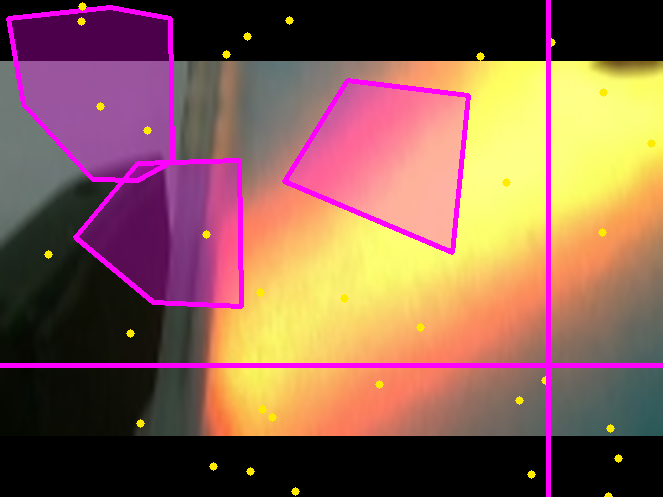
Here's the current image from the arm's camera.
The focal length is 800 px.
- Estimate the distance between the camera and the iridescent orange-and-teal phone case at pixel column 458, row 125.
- ~9.1 centimetres
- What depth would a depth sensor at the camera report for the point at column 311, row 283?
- ~8.9 centimetres
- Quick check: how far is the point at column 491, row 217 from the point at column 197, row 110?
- ~3.7 centimetres
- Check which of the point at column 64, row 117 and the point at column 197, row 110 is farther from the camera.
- The point at column 64, row 117
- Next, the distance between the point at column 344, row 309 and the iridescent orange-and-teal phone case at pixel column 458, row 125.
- ~2.5 centimetres
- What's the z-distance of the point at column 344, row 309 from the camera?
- ~8.8 centimetres
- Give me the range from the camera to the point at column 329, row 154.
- ~9.2 centimetres
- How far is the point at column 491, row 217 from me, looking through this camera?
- ~8.8 centimetres
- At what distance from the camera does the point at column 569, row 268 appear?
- ~8.6 centimetres
